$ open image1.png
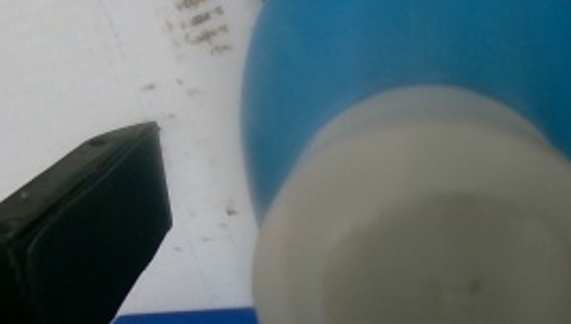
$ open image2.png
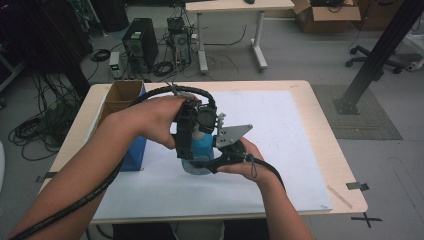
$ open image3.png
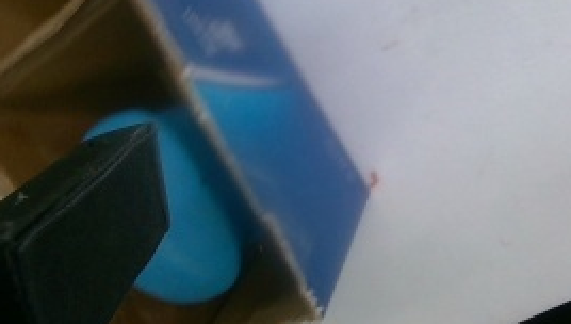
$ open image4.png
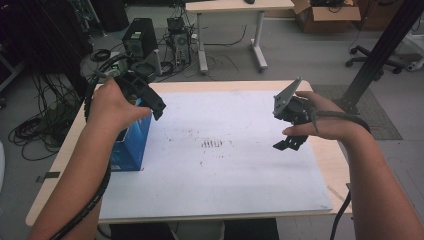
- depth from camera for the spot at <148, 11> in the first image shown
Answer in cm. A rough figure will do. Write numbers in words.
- thirty centimetres
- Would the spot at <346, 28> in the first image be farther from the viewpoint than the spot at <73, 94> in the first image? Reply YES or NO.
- NO
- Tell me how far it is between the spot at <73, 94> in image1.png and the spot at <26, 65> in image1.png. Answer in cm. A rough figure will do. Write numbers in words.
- four centimetres
